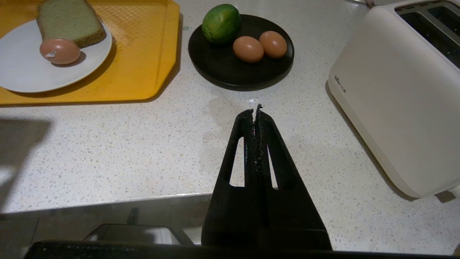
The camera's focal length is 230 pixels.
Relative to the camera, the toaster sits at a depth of 0.282 meters.
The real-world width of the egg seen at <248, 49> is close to 0.055 meters.
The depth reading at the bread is 0.434 meters.
